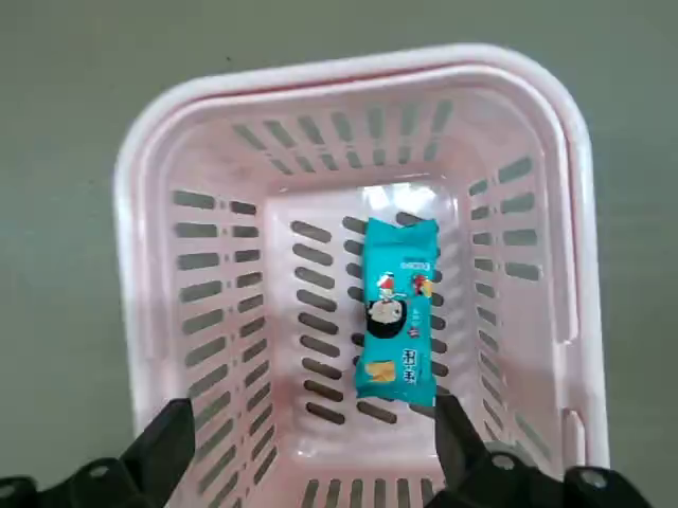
nearer to lens (pixel (442,52) / pixel (626,50)):
Pixel (442,52)
pixel (218,386) distance to camera:
23.5cm
measured distance pixel (103,209) to pixel (307,96):
25.6cm
camera proximity pixel (103,209) vs pixel (307,96):
Pixel (307,96)
lens-to-pixel (429,203) distance:
31.1cm
pixel (237,40) distance to camera:
32.6cm
